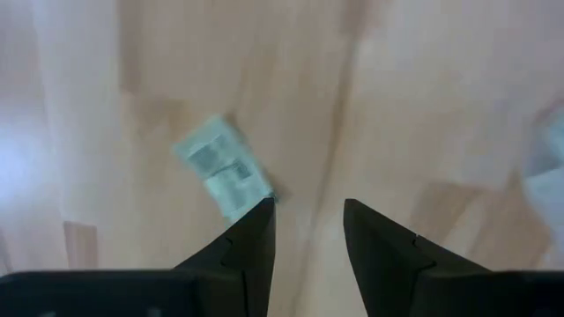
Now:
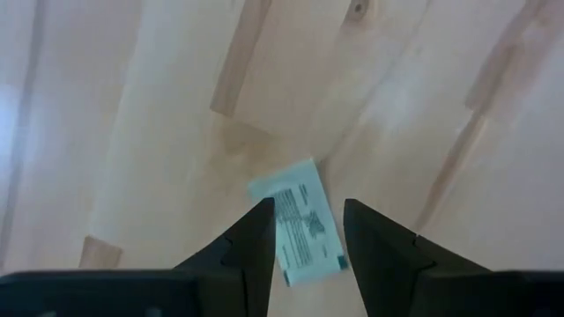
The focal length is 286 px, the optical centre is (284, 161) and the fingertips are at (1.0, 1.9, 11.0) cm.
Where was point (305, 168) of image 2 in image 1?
[216, 122]
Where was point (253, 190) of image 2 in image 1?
[179, 152]
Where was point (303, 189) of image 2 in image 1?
[221, 141]
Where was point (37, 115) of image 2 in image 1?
out of view
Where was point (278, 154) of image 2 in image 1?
[190, 116]
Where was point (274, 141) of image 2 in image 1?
[183, 105]
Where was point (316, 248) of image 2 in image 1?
[246, 190]
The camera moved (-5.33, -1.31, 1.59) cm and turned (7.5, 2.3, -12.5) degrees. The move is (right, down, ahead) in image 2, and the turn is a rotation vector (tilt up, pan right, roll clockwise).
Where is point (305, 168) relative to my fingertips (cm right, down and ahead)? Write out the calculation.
Same point in image 1: (216, 122)
Lens distortion: small
Without the rotation = (216, 122) rotated by (-7.5, -2.3, 12.5) degrees = (211, 144)
Parallax in x = 211 − 305 = -94 px
Pixels from centre = 211 − 284 = -73 px
Depth = (focal length × move right − pixels from centre × move ahead) ÷ parallax = (286 × (-5.33) − (-73) × 1.59) ÷ (-94) = (-1524.38 − (-116.07)) ÷ (-94) = -1408.31 ÷ (-94) = 15.0 cm
Right of the camera = (x − centre x) × depth ÷ focal length = (305 − 284) × 15.0 ÷ 286 = 1.1 cm
Down from the camera = (y − centre y) × depth ÷ focal length = (168 − 161) × 15.0 ÷ 286 = 0.4 cm
From the fingertips = (right, down, depth) − fingertips = (1.1, 0.4, 15.0) − (1.0, 1.9, 11.0) = (0.1, -1.5, 4.0) cm
If I closed now, would that point be between the fingertips? no
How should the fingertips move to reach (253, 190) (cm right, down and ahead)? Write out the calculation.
Same point in image 1: (179, 152)
Lens distortion: small
Without the rotation = (179, 152) rotated by (-7.5, -2.3, 12.5) degrees = (166, 165)
Parallax in x = 166 − 253 = -87 px
Pixels from centre = 166 − 284 = -118 px
Depth = (focal length × move right − pixels from centre × move ahead) ÷ parallax = (286 × (-5.33) − (-118) × 1.59) ÷ (-87) = (-1524.38 − (-187.62)) ÷ (-87) = -1336.76 ÷ (-87) = 15.4 cm
Right of the camera = (x − centre x) × depth ÷ focal length = (253 − 284) × 15.4 ÷ 286 = -1.7 cm
Down from the camera = (y − centre y) × depth ÷ focal length = (190 − 161) × 15.4 ÷ 286 = 1.6 cm
From the fingertips = (right, down, depth) − fingertips = (-1.7, 1.6, 15.4) − (1.0, 1.9, 11.0) = (-2.7, -0.3, 4.4) cm
If I closed now, would that point be between the fingertips? no
